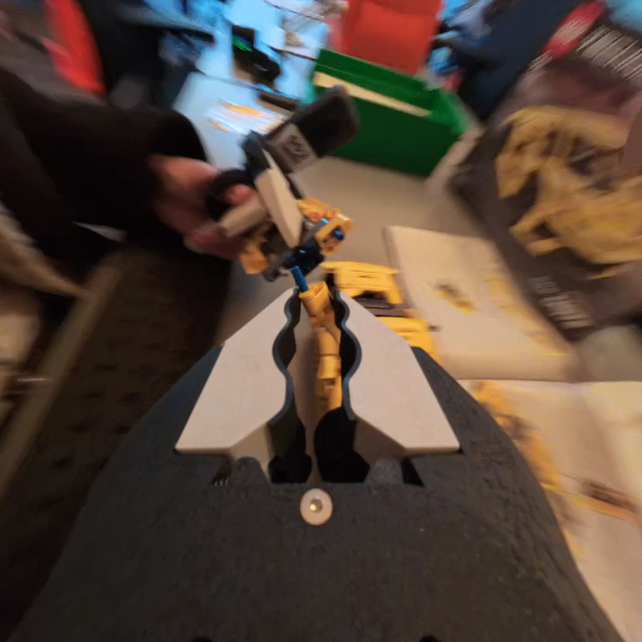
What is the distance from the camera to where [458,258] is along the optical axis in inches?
17.14

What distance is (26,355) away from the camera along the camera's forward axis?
0.765 feet

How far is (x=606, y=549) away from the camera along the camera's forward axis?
25.0cm

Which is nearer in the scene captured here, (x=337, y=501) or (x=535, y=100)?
(x=337, y=501)

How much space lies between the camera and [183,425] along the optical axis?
0.224ft

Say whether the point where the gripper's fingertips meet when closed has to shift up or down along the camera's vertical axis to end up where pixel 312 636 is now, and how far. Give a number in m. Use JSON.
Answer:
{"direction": "down", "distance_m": 0.058}

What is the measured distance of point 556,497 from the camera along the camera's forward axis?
0.263 m

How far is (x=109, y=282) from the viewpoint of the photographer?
0.260 m

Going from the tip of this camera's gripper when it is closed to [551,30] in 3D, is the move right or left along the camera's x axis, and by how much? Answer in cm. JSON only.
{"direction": "right", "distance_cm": 73.2}

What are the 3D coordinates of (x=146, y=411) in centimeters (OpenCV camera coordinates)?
(-12.9, 6.7, 19.9)

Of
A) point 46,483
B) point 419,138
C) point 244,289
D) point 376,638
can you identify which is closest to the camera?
point 376,638

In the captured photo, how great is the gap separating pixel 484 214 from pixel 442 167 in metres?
0.197

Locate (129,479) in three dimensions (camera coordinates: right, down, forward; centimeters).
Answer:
(-4.1, 3.4, 5.7)

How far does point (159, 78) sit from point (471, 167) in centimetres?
88.4

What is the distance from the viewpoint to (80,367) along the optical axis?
199 mm

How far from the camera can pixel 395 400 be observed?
2.94 inches

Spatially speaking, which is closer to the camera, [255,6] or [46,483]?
[46,483]

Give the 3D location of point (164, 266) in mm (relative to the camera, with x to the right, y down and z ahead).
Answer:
(-156, -54, 268)

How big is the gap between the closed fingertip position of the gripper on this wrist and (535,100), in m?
0.524

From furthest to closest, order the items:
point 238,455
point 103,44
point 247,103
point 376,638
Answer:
1. point 103,44
2. point 247,103
3. point 238,455
4. point 376,638

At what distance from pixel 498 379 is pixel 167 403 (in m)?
0.341

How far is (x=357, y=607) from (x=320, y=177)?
524mm

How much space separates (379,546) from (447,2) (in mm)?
4760

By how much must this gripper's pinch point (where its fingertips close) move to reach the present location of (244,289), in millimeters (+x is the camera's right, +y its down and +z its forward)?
(-86, -21, 157)

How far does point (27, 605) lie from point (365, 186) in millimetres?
577

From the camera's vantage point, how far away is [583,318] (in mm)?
372

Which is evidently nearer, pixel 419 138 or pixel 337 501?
pixel 337 501
